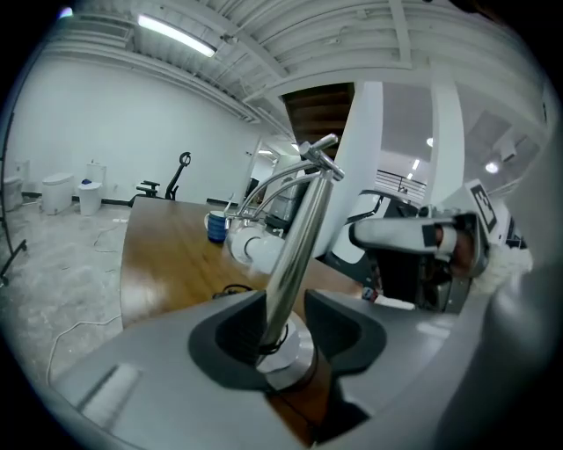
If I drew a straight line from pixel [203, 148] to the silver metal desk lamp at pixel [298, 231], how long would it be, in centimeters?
about 325.2 cm
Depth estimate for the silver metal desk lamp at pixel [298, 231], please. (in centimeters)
about 11.3 cm
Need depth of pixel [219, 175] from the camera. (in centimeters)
about 284.1 cm
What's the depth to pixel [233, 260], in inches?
about 13.8 in
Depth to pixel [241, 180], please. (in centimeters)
about 329.5 cm
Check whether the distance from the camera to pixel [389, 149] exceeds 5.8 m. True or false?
false
